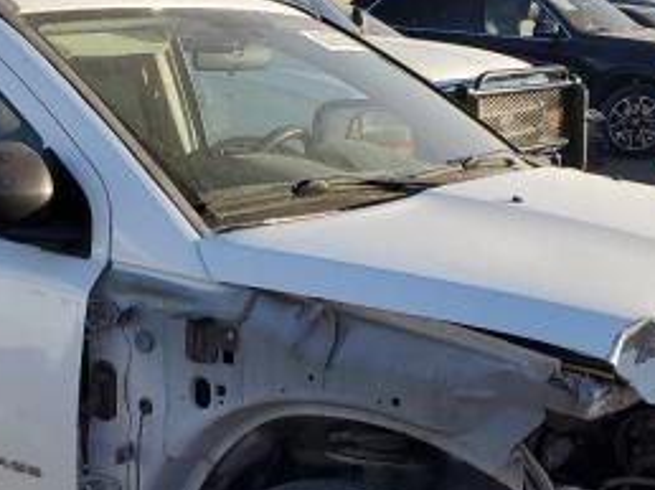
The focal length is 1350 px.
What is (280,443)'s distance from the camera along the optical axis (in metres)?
3.16

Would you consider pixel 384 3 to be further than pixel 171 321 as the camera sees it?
Yes

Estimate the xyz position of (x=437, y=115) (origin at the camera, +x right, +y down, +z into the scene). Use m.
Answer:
(0.34, -0.40, 4.32)

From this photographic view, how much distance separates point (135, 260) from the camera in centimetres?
302

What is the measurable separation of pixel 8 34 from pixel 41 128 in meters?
0.29

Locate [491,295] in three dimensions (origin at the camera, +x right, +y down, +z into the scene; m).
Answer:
(0.32, 0.10, 2.69)

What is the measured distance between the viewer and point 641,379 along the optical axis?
2.49m

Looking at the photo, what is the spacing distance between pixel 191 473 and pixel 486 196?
41.9 inches

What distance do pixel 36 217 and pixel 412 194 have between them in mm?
974

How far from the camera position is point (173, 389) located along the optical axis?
3030 millimetres

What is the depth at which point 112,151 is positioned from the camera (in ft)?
10.3

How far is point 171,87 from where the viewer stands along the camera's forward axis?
3642 millimetres

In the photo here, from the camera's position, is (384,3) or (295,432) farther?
(384,3)

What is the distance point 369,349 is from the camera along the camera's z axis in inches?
110

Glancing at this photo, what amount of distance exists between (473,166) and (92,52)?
1.15m

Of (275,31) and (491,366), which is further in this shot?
(275,31)

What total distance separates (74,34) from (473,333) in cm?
145

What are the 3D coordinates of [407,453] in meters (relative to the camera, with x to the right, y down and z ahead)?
(0.18, 0.47, 3.01)

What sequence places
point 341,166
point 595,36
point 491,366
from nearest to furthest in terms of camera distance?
point 491,366 → point 341,166 → point 595,36

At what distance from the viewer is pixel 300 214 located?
3.21 metres

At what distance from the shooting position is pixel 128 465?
3.11m

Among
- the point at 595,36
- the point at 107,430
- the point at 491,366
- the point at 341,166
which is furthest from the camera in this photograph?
the point at 595,36

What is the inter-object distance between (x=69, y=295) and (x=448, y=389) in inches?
36.5
